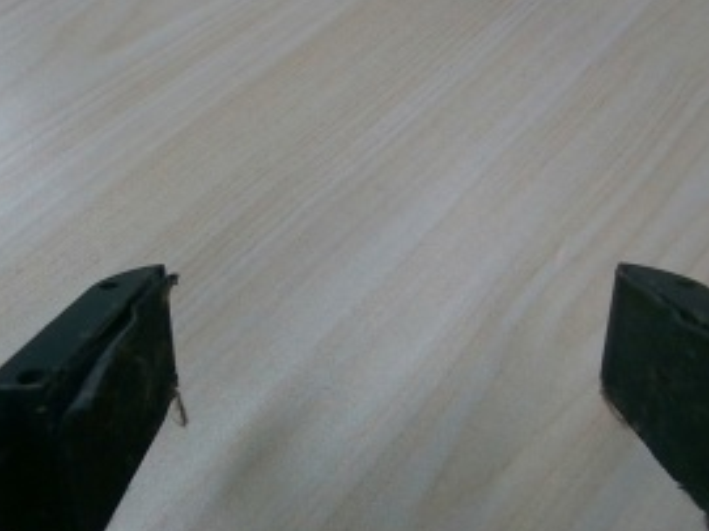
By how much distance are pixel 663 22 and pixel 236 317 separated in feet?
0.566

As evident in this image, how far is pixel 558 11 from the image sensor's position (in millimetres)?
197

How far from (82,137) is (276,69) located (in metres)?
0.066

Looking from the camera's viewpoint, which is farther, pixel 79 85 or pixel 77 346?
pixel 79 85

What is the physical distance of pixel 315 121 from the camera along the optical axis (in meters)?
0.175

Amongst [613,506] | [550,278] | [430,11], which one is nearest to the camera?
[613,506]

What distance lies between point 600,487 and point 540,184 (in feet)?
0.263

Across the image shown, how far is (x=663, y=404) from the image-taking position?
85mm

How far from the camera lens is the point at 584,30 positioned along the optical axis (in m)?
0.192

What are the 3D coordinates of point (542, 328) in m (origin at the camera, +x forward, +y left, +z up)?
(0.139, -0.046, -0.015)

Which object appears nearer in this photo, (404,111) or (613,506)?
(613,506)

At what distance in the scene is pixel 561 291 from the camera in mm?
144

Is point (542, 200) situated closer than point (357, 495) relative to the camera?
No

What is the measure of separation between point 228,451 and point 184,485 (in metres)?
0.012

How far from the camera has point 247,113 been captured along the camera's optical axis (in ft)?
0.583

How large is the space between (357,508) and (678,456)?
0.064 m

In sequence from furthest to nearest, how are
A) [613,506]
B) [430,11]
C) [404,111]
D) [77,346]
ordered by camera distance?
[430,11], [404,111], [613,506], [77,346]

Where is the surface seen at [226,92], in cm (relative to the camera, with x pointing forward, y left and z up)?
(18.3, 4.2, 5.6)

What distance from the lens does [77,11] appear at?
20.7 centimetres

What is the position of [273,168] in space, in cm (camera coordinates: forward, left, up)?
(16.6, 2.4, 2.9)

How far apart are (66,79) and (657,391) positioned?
0.195 metres

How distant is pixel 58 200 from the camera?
0.538 feet

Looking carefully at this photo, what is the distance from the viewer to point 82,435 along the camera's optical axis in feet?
0.218
